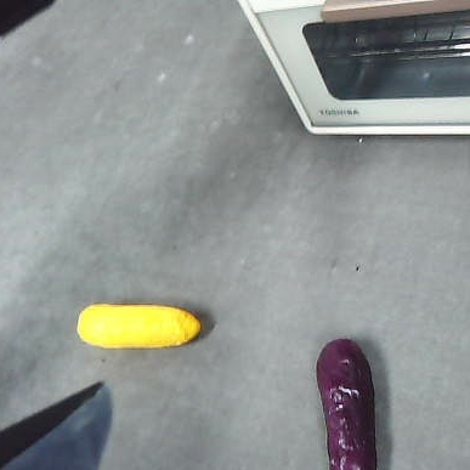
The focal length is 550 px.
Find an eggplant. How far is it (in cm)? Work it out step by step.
Location: (344, 381)
Edge pixels: (328, 452), (375, 446)
Size in pixels = √((375 − 328)² + (452 − 446)²) = 47 px
Real size ≈ 3.6 cm
Distance = focal length × real size ÷ size in pixels = 550 × 3.6 ÷ 47 = 42.1 cm
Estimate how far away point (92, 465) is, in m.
0.12
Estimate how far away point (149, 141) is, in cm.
69.3
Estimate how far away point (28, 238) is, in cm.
69.3
